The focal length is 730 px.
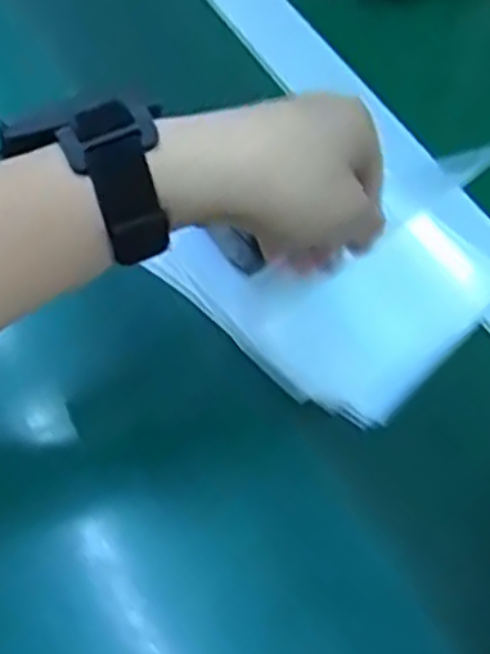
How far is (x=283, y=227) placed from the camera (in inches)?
12.86

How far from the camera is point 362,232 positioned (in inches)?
14.18

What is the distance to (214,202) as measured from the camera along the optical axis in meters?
0.302

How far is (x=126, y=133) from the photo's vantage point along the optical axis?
11.14 inches

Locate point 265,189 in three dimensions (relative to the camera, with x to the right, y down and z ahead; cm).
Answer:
(0.6, -5.2, 30.8)

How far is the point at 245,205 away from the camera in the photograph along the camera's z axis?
30.9 centimetres

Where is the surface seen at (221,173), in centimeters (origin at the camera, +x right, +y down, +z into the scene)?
(-1.1, -5.6, 29.3)

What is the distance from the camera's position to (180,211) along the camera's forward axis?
0.296 meters

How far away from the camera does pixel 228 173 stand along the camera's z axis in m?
0.295

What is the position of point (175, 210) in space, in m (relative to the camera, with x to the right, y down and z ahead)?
(-0.028, -0.043, 0.294)

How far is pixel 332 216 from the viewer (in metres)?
0.331

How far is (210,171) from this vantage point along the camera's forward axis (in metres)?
0.291
